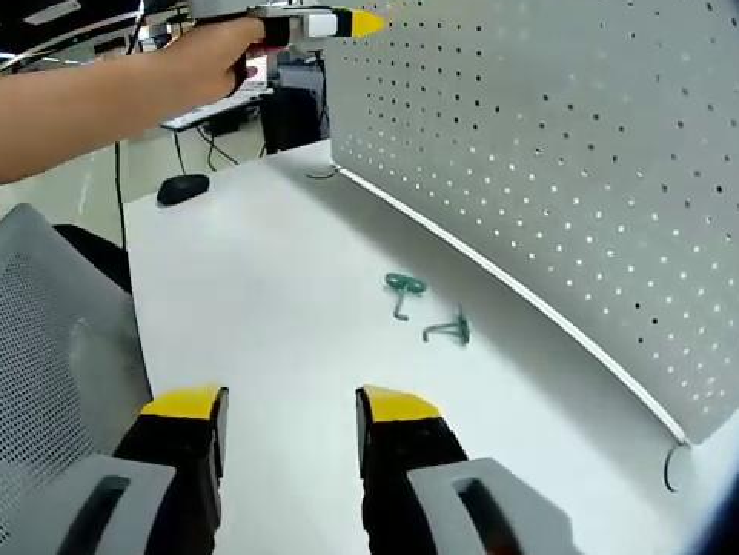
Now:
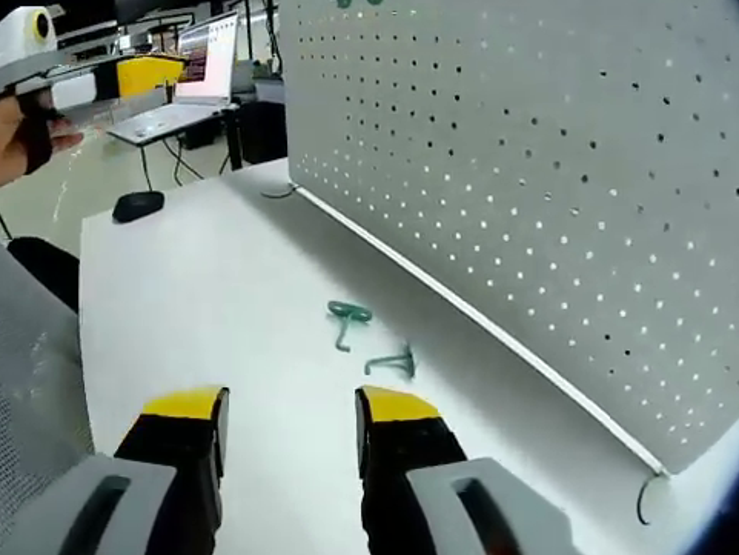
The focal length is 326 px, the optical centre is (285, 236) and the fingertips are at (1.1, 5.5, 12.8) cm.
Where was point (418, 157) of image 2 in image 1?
[463, 138]
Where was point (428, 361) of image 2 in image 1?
[480, 327]
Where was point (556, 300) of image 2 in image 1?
[592, 271]
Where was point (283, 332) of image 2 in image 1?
[342, 305]
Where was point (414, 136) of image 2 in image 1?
[459, 118]
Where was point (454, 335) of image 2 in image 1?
[500, 304]
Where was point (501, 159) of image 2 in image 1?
[540, 140]
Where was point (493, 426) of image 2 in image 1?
[535, 391]
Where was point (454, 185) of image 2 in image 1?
[496, 164]
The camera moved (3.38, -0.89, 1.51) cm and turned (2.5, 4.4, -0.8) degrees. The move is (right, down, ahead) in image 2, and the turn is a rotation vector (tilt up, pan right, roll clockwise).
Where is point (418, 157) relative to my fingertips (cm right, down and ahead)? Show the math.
Same point in image 1: (463, 138)
Lens distortion: too large to triangulate
Depth by eye ≈ 30.3 cm
Right of the camera ≈ 13.5 cm
Down from the camera ≈ -7.9 cm
Offset = (right, down, depth) − fingertips = (13.5, -7.9, 30.3) − (1.1, 5.5, 12.8) = (12.4, -13.4, 17.5) cm
Between the fingers? no
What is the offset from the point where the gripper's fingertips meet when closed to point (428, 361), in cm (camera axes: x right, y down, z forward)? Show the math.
Same point in image 1: (480, 327)
Lens distortion: too large to triangulate
Depth by eye ≈ 25.7 cm
Right of the camera ≈ 12.9 cm
Down from the camera ≈ 11.3 cm
Offset = (right, down, depth) − fingertips = (12.9, 11.3, 25.7) − (1.1, 5.5, 12.8) = (11.8, 5.8, 12.9) cm
Between the fingers? no
